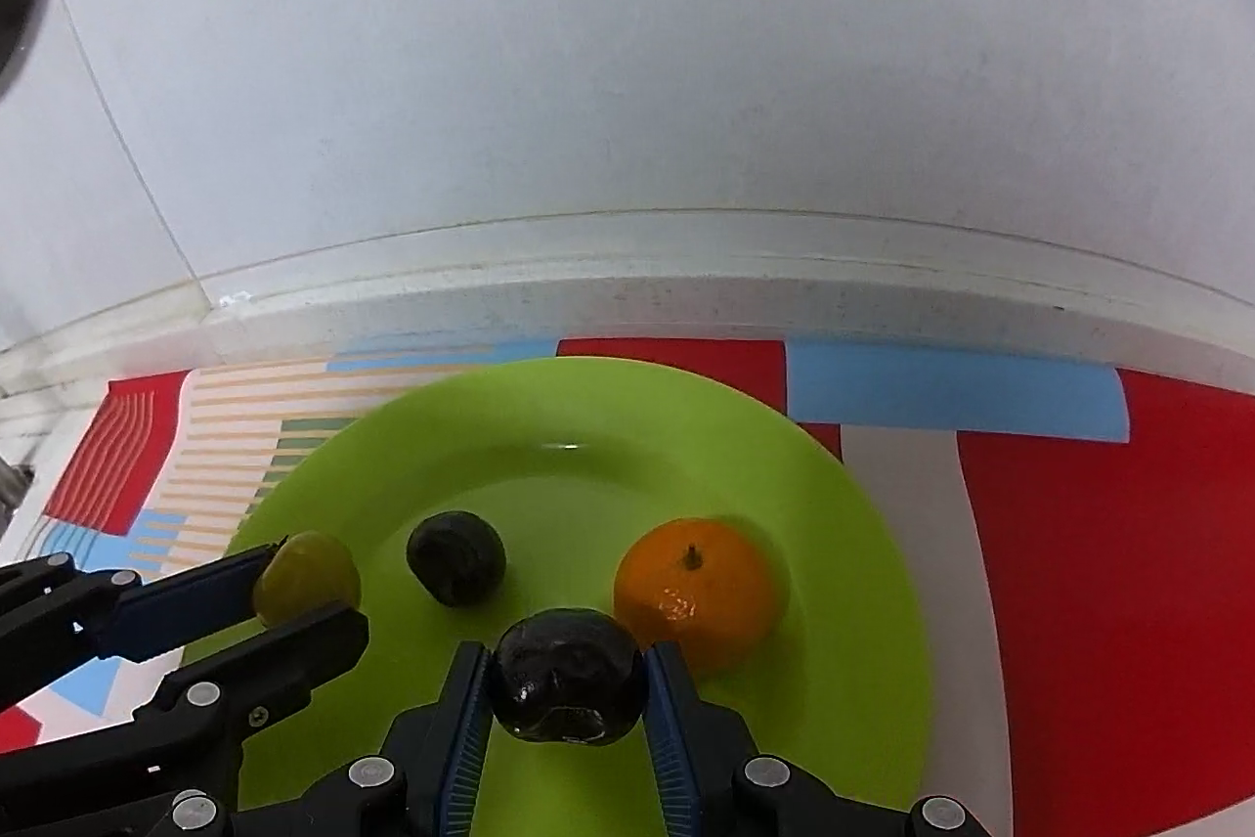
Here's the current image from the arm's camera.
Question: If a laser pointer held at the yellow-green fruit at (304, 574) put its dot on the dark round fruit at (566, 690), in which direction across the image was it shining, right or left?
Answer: right

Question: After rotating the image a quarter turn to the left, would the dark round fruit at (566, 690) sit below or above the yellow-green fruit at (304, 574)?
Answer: above

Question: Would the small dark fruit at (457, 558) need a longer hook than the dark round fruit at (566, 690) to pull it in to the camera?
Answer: yes

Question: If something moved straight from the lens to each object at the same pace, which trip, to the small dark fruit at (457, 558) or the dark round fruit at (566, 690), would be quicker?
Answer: the dark round fruit

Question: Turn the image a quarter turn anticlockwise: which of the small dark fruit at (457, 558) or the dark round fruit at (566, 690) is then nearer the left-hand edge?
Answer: the small dark fruit

